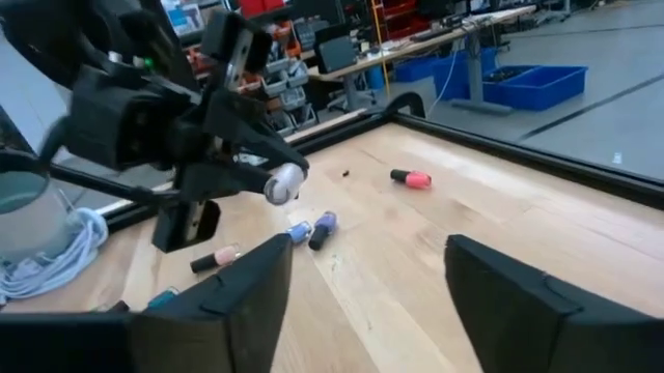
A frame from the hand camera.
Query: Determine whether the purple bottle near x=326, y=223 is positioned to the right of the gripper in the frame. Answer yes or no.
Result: No
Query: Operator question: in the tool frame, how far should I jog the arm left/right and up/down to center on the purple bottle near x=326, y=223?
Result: Left by 0.8in, then down by 5.1in
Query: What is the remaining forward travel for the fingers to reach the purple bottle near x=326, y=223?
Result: ~10.9in
